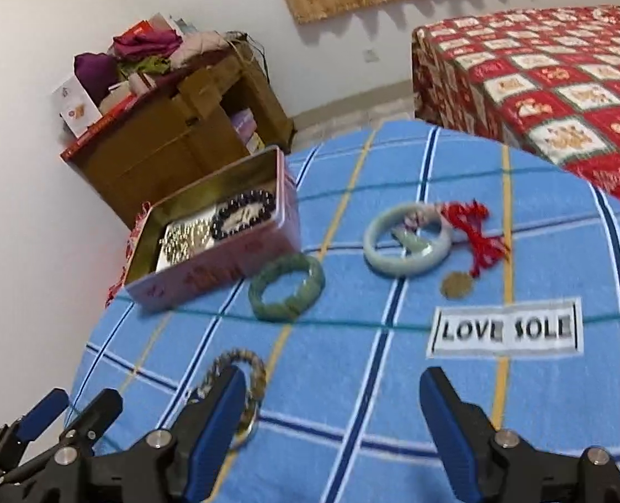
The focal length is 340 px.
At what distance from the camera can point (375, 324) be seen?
223 mm

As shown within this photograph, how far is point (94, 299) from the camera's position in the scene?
1.168m

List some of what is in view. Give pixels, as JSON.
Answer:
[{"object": "brown bracelet", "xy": [259, 383]}]

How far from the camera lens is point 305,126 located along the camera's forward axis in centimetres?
225.9

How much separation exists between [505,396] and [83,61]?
1634 millimetres

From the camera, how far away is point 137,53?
3.934 feet

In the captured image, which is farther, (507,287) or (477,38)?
(477,38)

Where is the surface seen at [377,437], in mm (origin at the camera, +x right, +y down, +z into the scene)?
(37, 104, 167)

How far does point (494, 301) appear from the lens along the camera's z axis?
7.50 inches

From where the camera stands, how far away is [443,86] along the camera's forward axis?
0.861 metres

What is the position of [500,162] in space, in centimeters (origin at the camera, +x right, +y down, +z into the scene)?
(17.3, -8.7, 27.0)

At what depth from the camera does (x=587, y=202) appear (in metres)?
0.186

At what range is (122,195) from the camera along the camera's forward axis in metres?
1.305

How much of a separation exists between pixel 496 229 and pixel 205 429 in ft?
0.758

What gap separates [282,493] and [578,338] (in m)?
0.194

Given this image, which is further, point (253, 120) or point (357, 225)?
point (253, 120)

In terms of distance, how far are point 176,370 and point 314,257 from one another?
0.521ft

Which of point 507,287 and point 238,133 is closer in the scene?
point 507,287
